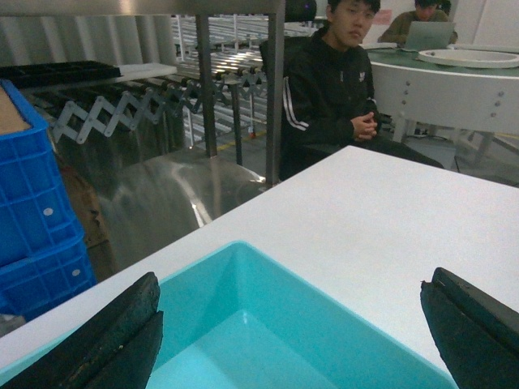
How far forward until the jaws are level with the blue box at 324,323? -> 5.1in.
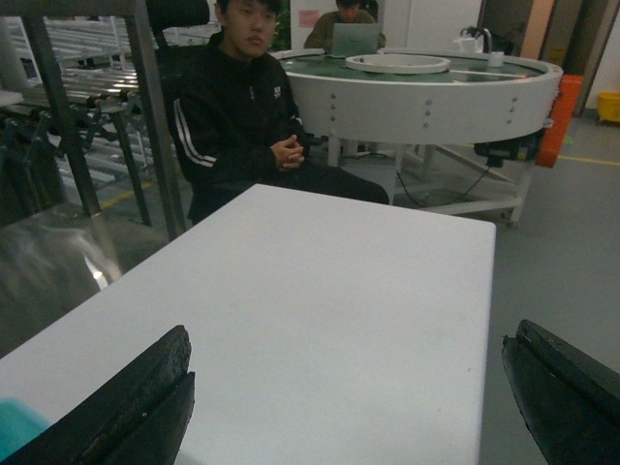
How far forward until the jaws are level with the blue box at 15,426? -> 3.6in.
